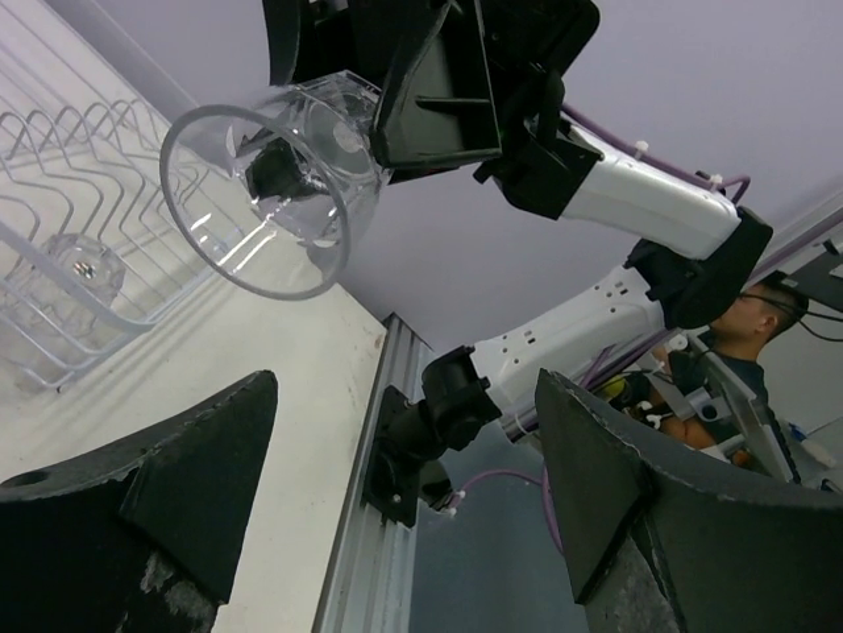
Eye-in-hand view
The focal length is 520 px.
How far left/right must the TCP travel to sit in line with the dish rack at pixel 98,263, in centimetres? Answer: It comes to 21 centimetres left.
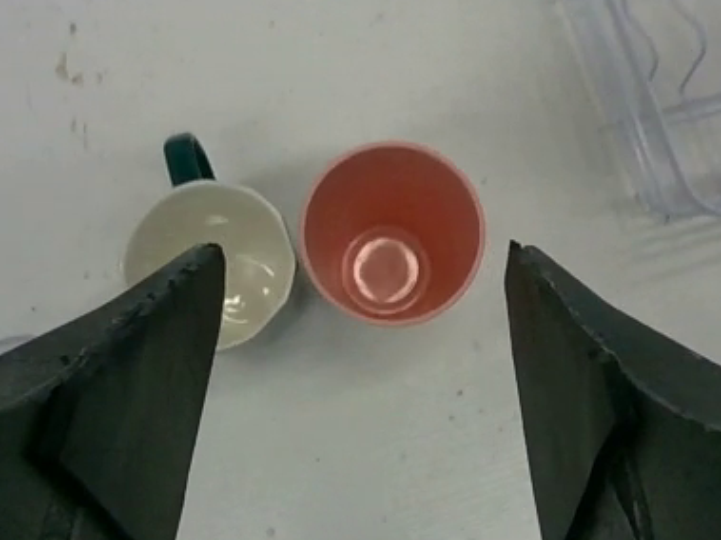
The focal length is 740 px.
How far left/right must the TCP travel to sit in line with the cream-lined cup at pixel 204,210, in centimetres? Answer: It comes to 9 centimetres left.
